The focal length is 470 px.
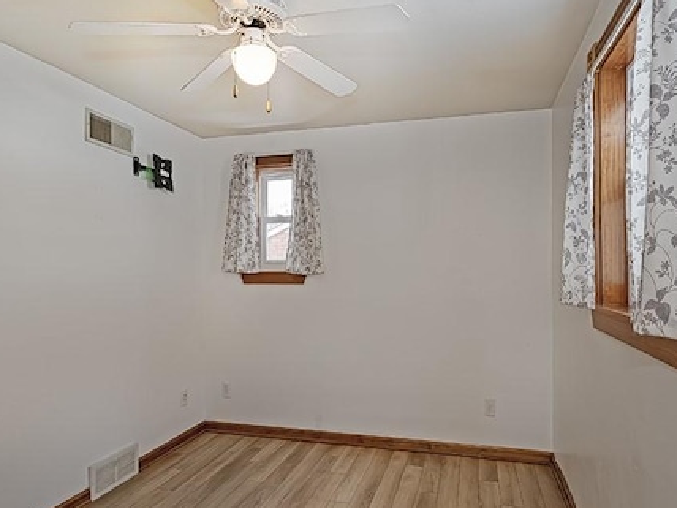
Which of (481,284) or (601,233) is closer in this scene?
(601,233)

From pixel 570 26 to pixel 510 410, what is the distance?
235 centimetres

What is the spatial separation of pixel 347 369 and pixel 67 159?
87.7 inches

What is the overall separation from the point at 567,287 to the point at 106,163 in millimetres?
2665

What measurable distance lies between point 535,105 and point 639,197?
203 centimetres

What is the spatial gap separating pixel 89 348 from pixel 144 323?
18.6 inches

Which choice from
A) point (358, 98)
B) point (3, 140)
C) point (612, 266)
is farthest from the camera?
point (358, 98)

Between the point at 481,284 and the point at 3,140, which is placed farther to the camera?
the point at 481,284

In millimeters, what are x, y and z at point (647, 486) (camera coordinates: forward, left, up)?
(1358, -927, -697)

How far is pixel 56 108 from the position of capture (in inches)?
102

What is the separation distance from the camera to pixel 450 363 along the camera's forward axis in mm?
3253

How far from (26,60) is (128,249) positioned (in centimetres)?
116

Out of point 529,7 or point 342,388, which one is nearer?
point 529,7

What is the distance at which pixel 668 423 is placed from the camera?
3.99 feet

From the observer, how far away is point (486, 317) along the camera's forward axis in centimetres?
320

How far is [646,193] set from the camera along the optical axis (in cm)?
112

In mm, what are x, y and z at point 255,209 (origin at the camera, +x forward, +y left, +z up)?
(3694, 638, 341)

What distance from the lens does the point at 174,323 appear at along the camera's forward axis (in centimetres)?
351

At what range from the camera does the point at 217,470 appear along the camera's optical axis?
3056 millimetres

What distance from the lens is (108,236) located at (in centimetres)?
291

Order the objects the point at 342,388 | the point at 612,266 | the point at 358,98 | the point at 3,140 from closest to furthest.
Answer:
the point at 612,266, the point at 3,140, the point at 358,98, the point at 342,388

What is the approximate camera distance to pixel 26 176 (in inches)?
94.8

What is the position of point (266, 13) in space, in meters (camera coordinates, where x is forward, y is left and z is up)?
(1.72, 0.26, 0.86)
